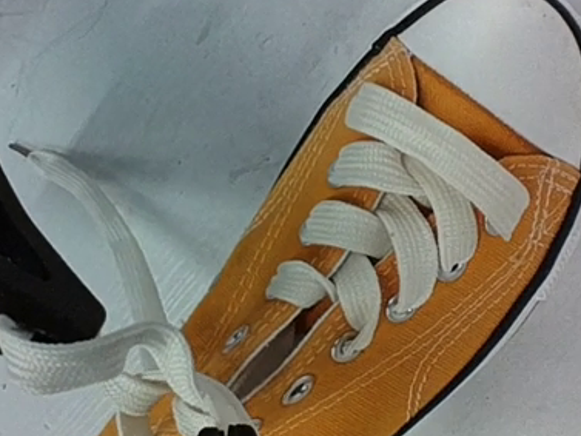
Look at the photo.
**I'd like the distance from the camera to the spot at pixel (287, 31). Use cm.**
That's 19.8 cm.

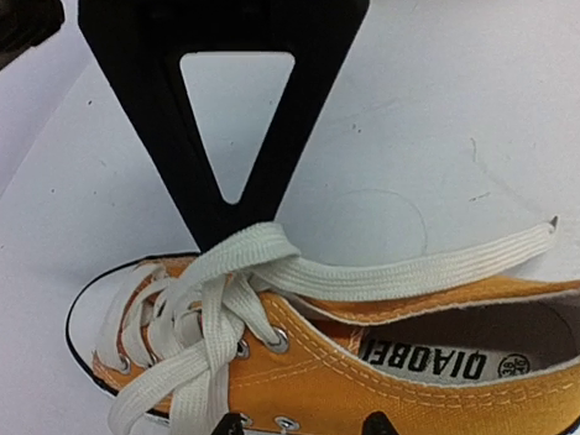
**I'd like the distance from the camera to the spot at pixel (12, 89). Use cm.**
That's 52.3 cm.

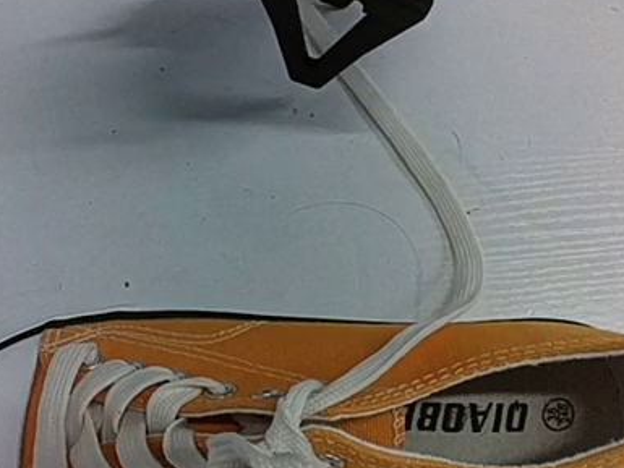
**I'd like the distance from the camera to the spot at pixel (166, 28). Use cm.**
That's 28.1 cm.

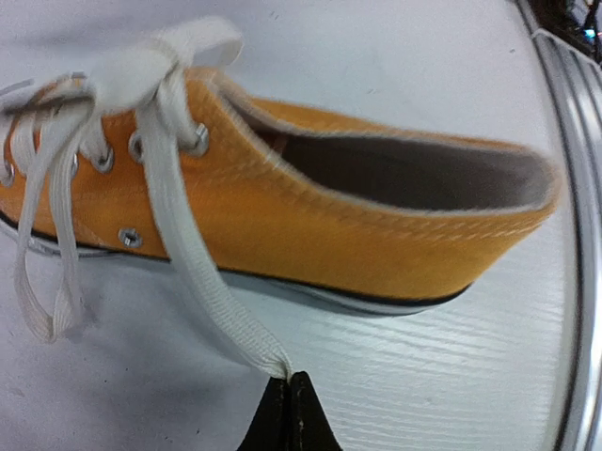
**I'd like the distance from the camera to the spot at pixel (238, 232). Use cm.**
That's 8.4 cm.

